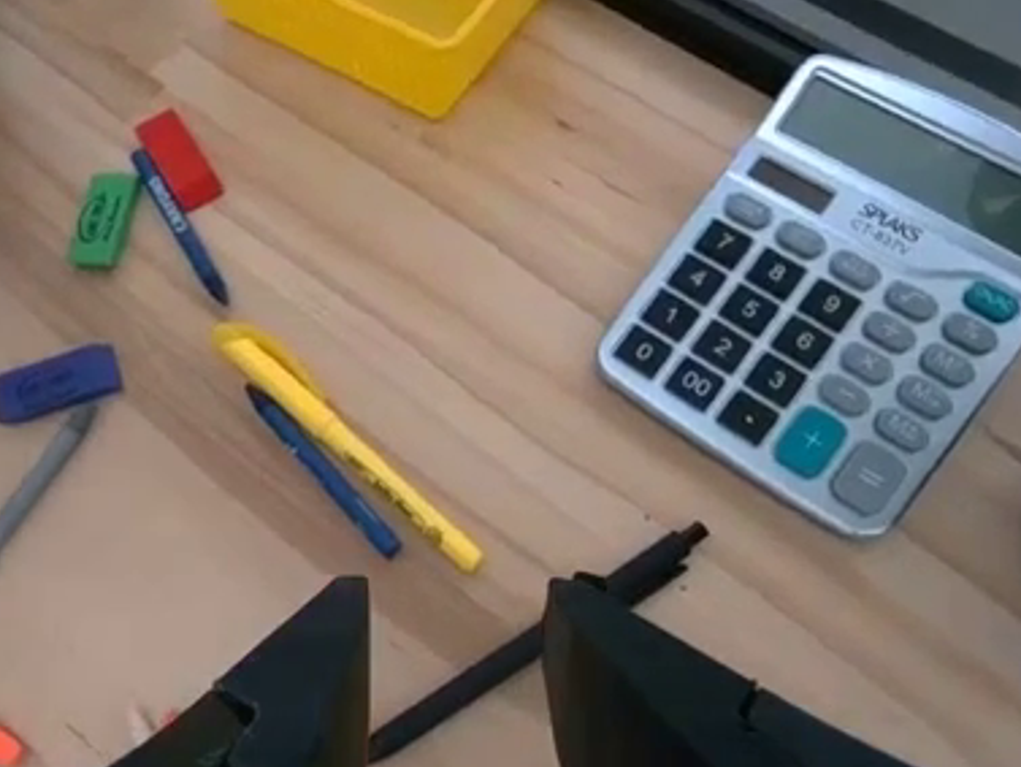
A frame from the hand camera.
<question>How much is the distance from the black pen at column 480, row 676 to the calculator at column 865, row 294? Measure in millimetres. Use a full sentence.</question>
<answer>The 3D distance between the black pen at column 480, row 676 and the calculator at column 865, row 294 comes to 193 millimetres.</answer>
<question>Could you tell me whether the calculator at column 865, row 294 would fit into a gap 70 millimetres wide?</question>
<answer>No</answer>
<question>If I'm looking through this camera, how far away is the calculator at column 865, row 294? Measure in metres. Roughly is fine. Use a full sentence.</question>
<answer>From the viewpoint of this photo, the calculator at column 865, row 294 is 0.31 metres away.</answer>
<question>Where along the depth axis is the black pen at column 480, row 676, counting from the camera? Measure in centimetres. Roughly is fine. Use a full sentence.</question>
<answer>The estimated depth of the black pen at column 480, row 676 from the camera is 29 centimetres.</answer>
